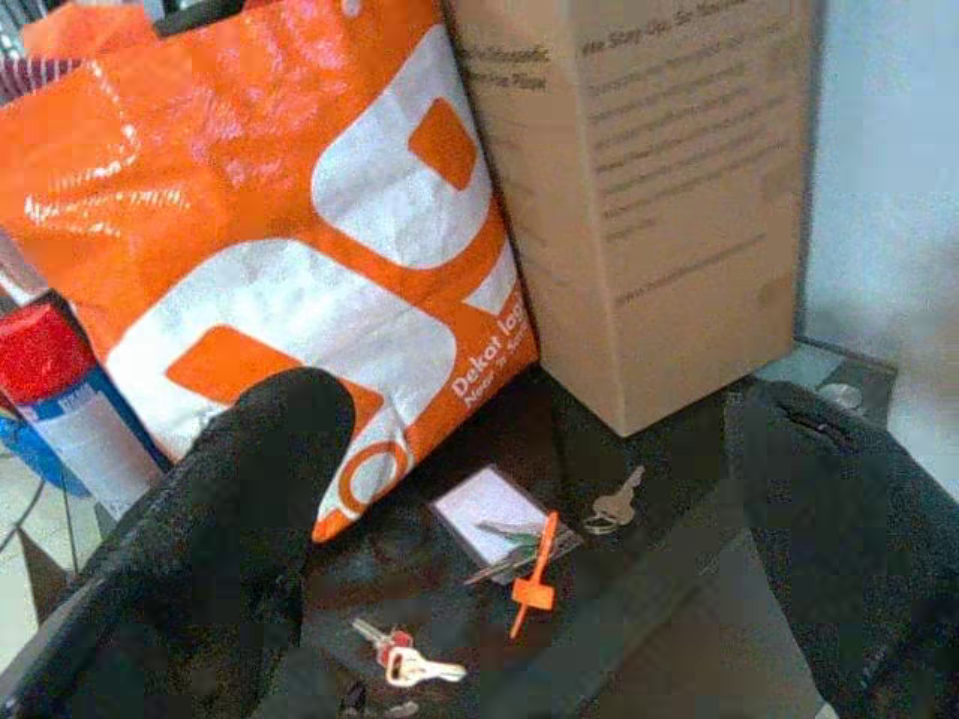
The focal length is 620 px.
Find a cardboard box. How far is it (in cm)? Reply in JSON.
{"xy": [645, 180], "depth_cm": 37.5}
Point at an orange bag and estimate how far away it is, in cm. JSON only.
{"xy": [286, 255], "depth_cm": 36.8}
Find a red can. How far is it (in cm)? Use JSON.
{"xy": [53, 376], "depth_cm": 43.6}
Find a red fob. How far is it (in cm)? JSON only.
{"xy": [402, 638], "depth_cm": 38.4}
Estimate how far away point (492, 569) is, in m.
0.408
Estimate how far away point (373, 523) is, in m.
0.466
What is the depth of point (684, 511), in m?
0.410
